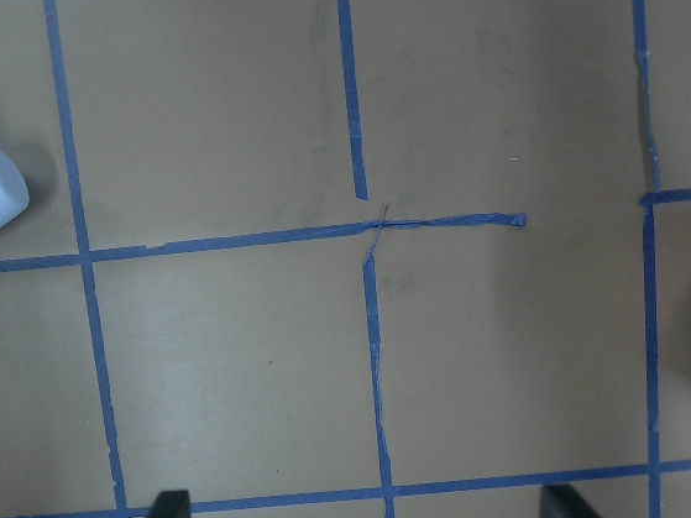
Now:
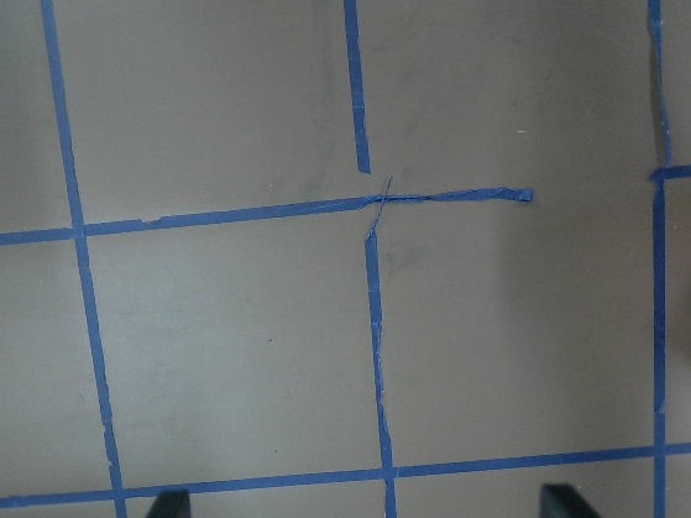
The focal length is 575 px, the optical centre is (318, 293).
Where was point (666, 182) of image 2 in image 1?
[656, 206]
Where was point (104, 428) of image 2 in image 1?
[109, 449]
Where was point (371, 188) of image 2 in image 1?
[368, 214]
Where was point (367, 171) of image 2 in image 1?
[364, 197]
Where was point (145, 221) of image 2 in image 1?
[149, 247]
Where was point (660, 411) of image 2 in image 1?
[654, 429]
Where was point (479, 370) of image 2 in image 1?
[475, 390]
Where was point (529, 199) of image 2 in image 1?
[522, 224]
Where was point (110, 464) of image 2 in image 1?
[115, 484]
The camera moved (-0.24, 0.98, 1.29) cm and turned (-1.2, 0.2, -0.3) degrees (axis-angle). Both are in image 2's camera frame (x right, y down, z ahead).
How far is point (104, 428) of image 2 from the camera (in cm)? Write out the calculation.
In image 1: (109, 449)
Lens distortion: small
Corrected for the turn = (109, 449) rotated by (1.2, -0.2, 0.3) degrees = (107, 435)
Shift in y = 435 - 428 = 7 px, too small to triangulate
Estimated depth: about 50.6 cm
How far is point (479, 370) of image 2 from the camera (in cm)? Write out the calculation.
In image 1: (475, 390)
Lens distortion: small
Corrected for the turn = (475, 390) rotated by (1.2, -0.2, 0.3) degrees = (472, 378)
Shift in y = 378 - 370 = 8 px, too small to triangulate
Estimated depth: about 49.0 cm
